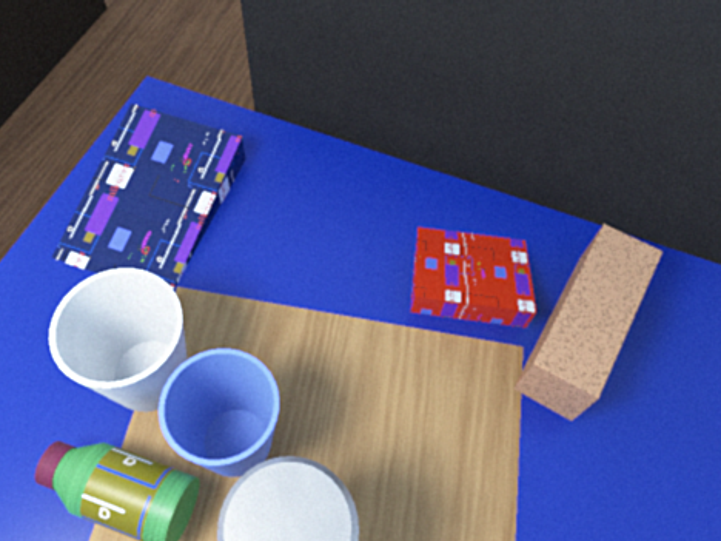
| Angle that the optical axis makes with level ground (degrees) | 60° |
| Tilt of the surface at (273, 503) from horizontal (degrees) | 0° |
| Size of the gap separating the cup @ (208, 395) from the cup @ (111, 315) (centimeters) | 0.9 cm |
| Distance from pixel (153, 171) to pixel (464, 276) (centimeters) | 28.3 cm |
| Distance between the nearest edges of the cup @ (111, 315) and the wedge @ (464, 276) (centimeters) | 17.5 cm |
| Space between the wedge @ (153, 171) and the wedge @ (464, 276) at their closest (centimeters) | 17.1 cm |
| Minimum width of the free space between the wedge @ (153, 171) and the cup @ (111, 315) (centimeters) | 3.7 cm |
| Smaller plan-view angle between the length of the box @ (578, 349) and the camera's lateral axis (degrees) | 59° |
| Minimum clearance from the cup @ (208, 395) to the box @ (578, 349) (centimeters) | 17.8 cm |
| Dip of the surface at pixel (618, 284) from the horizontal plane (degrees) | 0° |
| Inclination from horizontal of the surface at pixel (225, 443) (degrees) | 0° |
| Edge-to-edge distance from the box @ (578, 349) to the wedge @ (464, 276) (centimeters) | 1.3 cm |
